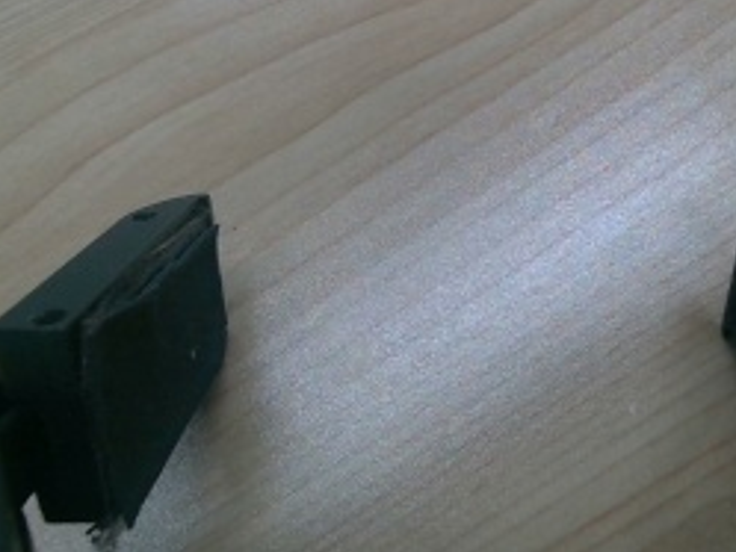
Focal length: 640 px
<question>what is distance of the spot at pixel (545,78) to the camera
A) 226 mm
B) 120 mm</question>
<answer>B)</answer>
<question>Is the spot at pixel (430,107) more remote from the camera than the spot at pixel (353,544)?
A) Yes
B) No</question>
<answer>A)</answer>
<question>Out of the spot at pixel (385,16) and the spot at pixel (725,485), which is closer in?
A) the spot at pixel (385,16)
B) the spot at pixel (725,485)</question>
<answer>B)</answer>
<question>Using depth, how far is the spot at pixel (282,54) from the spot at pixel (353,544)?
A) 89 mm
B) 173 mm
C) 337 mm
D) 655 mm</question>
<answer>A)</answer>
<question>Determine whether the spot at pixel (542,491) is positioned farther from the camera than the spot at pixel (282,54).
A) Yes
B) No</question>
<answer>B)</answer>
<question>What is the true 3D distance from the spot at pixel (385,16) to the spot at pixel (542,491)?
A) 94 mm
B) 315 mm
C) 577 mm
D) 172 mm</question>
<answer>A)</answer>
